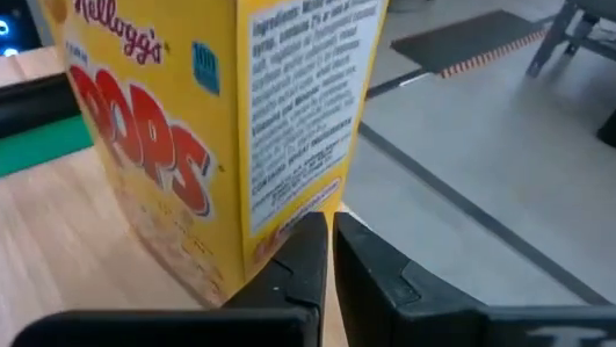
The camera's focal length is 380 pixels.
distance from camera to the spot at 582,168? Reply in plain English.
1.8 m, roughly.
Need the camera-distance difference: the spot at 15,21 minus the spot at 255,17. Reply in plain English.
By about 1.4 m.
Quick check: how far is the spot at 15,243 from the spot at 441,136? Reply in plain English.
Somewhere around 1.9 m.
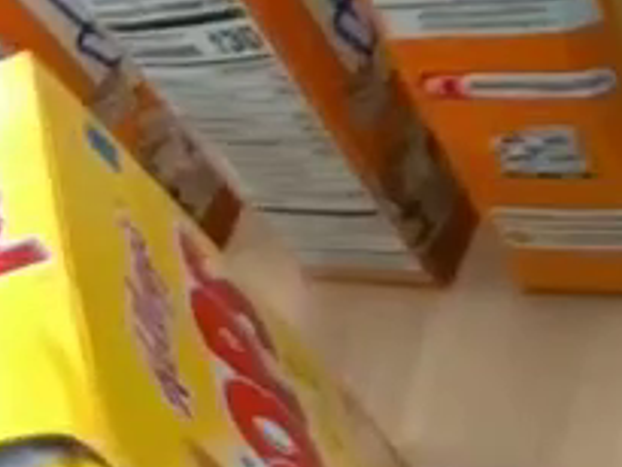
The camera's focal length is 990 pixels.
distance from camera to the spot at 587,292? Reply in plain English.
0.2 m, roughly.
Quick check: how far is the spot at 56,247 from the spot at 168,56? Reply in plain English.
Somewhere around 0.1 m.
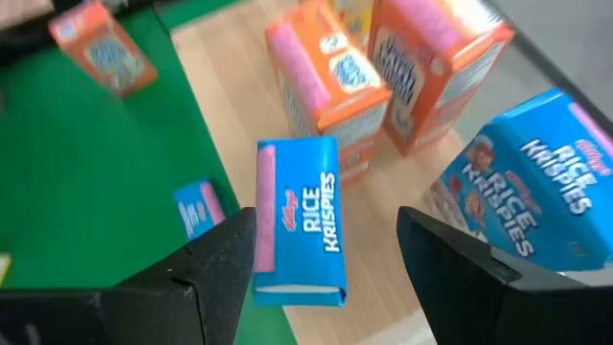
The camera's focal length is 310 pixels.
distance from camera to the spot at 457,218? Reply in plain English.
0.2 m, roughly.
Quick check: how far is the spot at 415,331 from the spot at 576,16? Reply in plain English.
Somewhere around 1.9 m.
